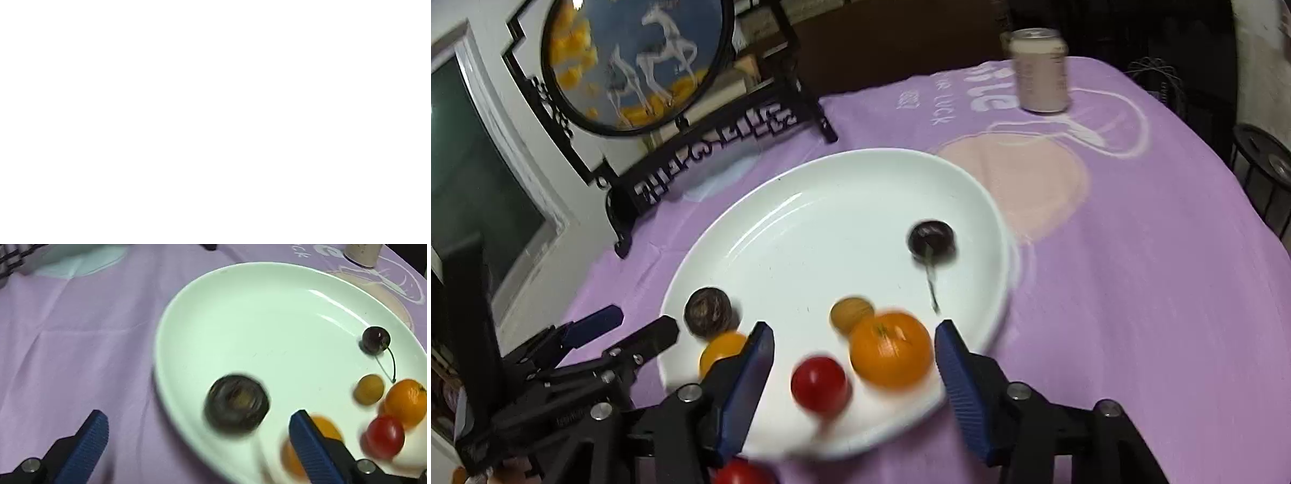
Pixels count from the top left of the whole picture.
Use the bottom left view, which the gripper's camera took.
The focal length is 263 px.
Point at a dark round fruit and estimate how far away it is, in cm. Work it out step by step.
Position in the image: (237, 403)
Opposite edges: (210, 388), (261, 421)
Size in the image = sqrt((261 - 210)^2 + (421 - 388)^2) = 61 px
Physical size ≈ 3.8 cm
Depth = focal length * physical size / size in the image = 263 * 3.8 / 61 = 16.4 cm
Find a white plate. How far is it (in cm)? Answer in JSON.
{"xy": [241, 310], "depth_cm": 25.2}
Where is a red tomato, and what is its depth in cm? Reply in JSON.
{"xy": [384, 438], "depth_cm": 13.3}
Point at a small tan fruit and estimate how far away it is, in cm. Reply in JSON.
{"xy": [367, 389], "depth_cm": 17.5}
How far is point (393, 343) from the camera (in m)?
0.219
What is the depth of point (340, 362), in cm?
21.6
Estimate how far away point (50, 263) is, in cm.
34.5
